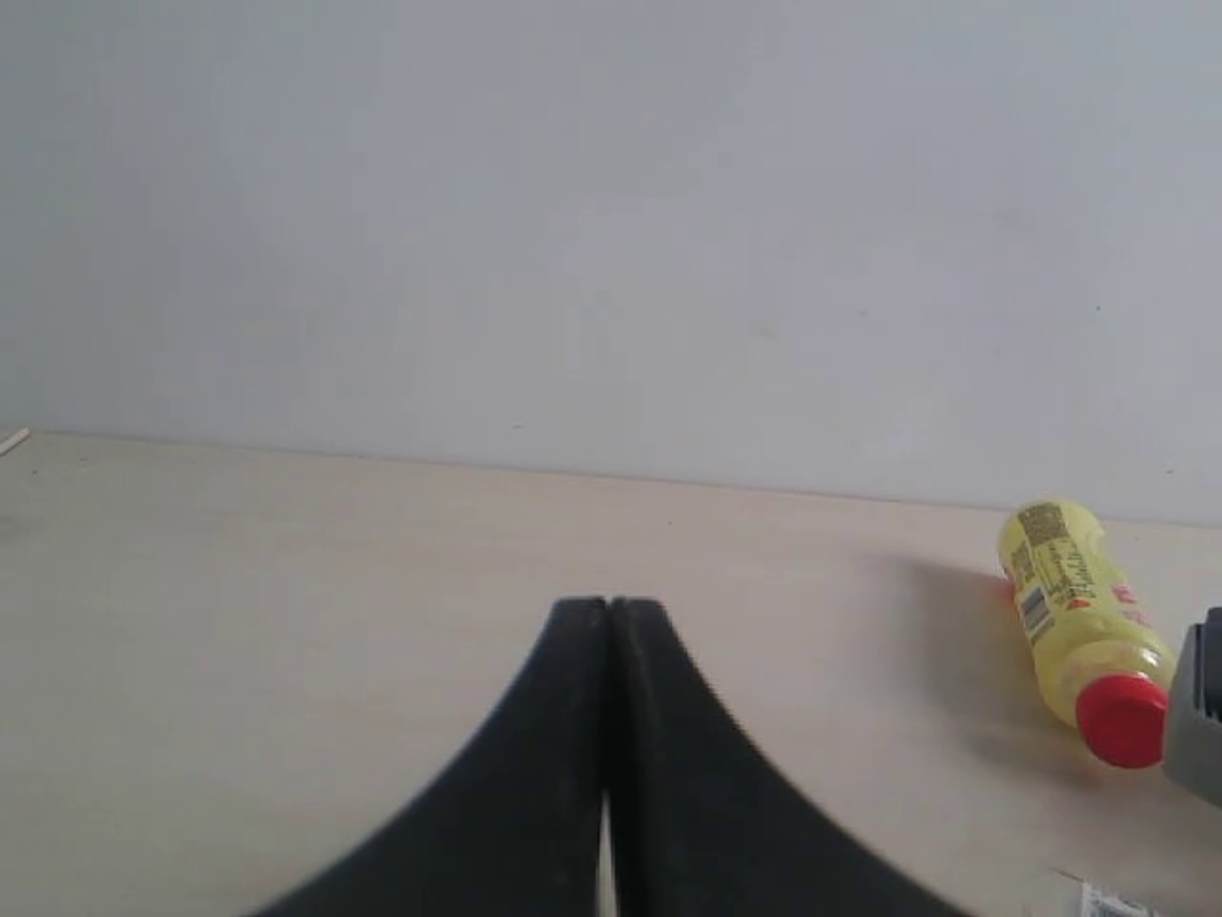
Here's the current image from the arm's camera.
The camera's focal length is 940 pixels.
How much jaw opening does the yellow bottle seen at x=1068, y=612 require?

5.9 cm

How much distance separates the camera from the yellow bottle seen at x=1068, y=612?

48.7 cm

